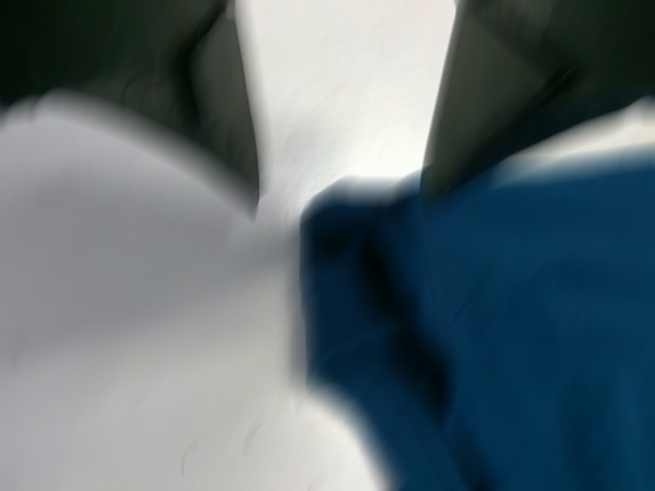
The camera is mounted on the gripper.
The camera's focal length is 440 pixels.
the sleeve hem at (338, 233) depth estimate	16.6 centimeters
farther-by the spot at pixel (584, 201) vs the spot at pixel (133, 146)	4.3 centimeters
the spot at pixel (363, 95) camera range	19.8 centimeters
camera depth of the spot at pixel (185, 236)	15.6 centimeters
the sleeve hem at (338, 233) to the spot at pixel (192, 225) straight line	5.3 centimeters
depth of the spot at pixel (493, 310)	17.1 centimeters
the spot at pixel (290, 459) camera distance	14.1 centimeters
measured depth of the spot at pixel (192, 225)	15.8 centimeters
